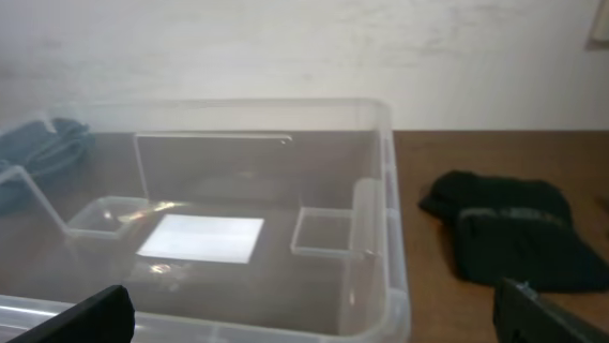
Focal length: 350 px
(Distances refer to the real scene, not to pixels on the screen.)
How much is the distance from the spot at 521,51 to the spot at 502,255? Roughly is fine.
38 centimeters
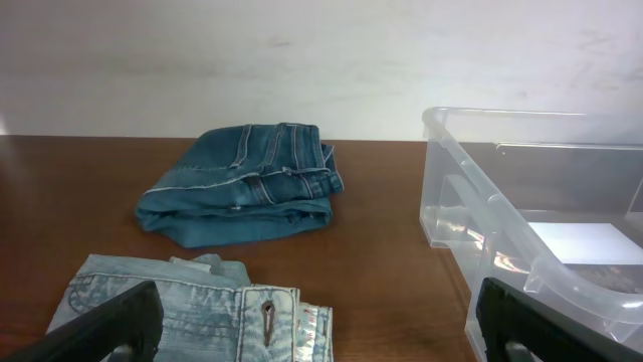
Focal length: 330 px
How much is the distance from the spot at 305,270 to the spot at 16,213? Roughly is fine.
37 centimeters
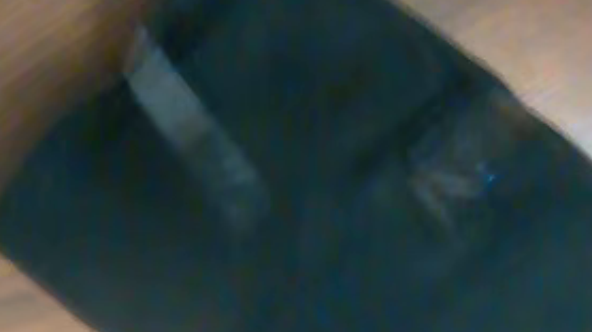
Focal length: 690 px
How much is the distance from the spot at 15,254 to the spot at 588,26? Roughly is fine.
20 centimeters
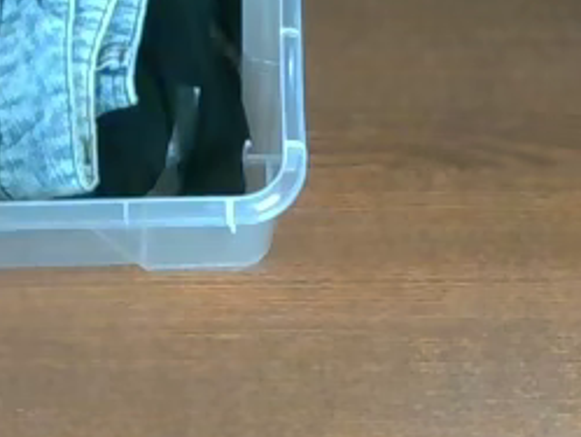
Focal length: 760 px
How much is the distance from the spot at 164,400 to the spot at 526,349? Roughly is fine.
21 centimeters
